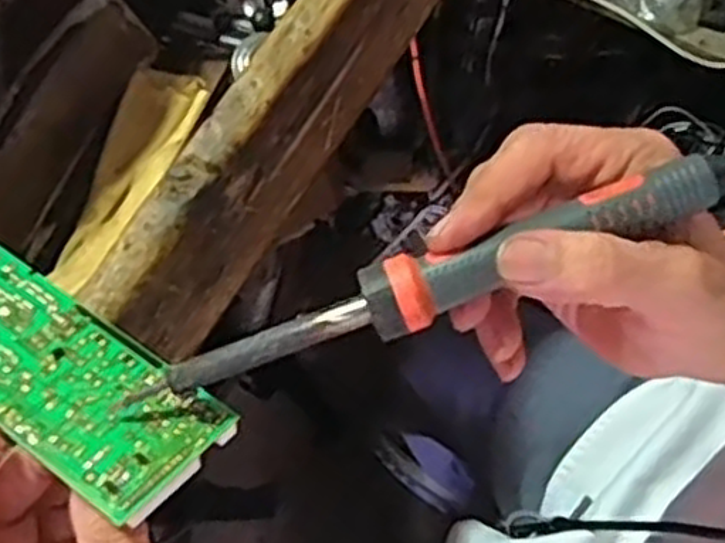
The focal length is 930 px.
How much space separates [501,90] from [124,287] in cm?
72.9

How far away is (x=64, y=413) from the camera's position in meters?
0.33

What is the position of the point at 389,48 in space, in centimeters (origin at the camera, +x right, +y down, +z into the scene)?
(1.5, -12.3, 50.6)

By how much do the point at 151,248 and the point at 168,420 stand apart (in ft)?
0.27

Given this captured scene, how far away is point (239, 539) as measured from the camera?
1073 millimetres

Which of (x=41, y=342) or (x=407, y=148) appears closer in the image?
(x=41, y=342)

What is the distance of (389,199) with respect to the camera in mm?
1123

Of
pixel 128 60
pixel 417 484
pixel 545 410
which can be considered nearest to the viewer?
pixel 128 60

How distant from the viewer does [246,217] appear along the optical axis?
44.7cm

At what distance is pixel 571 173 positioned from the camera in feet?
1.02

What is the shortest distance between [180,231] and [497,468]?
12.42 inches

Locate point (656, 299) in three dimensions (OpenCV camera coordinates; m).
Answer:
(0.093, 0.009, 0.295)

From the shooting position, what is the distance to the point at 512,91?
102.6cm

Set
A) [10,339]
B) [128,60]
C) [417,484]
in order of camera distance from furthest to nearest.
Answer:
[417,484]
[128,60]
[10,339]

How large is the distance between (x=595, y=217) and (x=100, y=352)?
18.6cm

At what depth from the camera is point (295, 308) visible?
1.09 m

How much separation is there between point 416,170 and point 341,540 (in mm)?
419

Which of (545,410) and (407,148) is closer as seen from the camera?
(545,410)

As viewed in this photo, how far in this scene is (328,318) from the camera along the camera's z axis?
0.32m

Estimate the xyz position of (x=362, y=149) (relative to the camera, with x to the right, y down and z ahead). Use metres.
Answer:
(0.000, -0.132, 0.999)

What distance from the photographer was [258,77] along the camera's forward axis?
0.40 m

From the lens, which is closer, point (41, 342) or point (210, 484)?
point (41, 342)

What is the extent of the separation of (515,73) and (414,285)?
753 mm
